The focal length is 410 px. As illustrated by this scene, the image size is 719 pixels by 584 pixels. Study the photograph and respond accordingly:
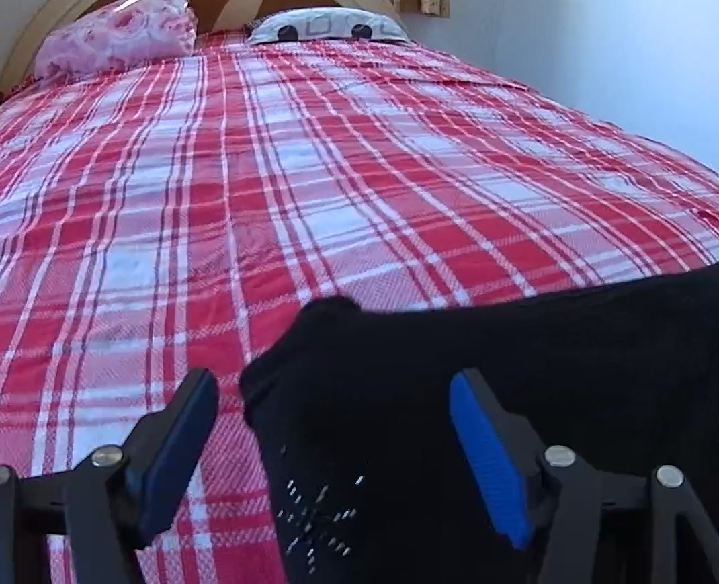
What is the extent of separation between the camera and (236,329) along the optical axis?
0.23 m

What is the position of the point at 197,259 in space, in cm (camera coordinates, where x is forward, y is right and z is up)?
(28.7, -11.8, 2.3)

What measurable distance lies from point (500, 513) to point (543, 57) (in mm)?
2188

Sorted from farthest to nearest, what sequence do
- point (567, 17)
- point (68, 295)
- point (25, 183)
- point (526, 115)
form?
1. point (567, 17)
2. point (526, 115)
3. point (25, 183)
4. point (68, 295)

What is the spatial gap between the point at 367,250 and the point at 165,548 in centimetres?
21.4

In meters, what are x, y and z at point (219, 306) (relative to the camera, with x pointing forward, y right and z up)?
(0.250, -0.088, -0.010)

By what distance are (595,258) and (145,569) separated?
32.0cm

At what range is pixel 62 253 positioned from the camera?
28.1cm

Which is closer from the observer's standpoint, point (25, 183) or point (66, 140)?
point (25, 183)

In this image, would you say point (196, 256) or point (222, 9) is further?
point (222, 9)

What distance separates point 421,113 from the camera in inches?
23.05

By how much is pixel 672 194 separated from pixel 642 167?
114 millimetres

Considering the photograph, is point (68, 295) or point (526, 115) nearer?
point (68, 295)

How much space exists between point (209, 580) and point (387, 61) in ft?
3.69

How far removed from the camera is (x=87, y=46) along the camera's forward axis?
87.6cm

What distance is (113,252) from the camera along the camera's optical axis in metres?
0.29

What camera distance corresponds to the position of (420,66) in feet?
3.16

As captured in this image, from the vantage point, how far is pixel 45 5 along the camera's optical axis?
3.272ft

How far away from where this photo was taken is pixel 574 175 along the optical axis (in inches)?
16.31

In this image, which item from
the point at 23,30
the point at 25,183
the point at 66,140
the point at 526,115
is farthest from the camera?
the point at 23,30

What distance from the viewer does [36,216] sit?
317 millimetres

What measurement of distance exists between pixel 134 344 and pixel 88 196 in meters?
0.22

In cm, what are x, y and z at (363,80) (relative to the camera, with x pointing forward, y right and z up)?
(75.5, 1.2, 42.5)
